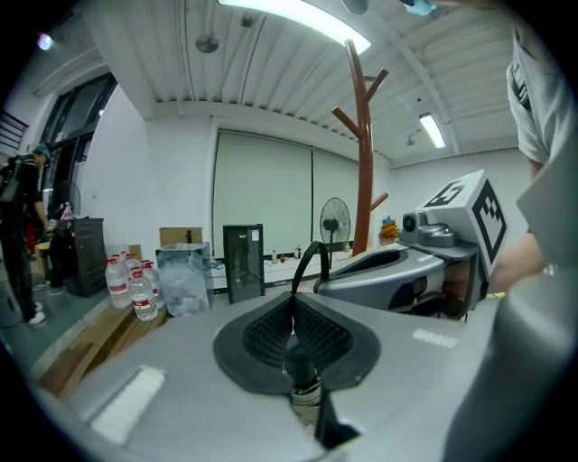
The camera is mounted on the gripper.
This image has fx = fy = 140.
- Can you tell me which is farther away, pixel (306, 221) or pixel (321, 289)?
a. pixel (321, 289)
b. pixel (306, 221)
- b
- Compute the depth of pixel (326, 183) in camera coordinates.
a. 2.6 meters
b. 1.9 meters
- a
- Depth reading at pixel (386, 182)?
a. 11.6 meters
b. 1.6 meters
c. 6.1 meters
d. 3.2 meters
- d
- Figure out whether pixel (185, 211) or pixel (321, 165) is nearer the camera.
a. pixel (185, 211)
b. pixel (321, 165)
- a
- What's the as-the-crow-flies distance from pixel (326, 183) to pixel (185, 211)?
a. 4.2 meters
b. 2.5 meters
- b
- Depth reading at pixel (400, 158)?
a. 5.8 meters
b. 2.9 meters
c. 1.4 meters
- b
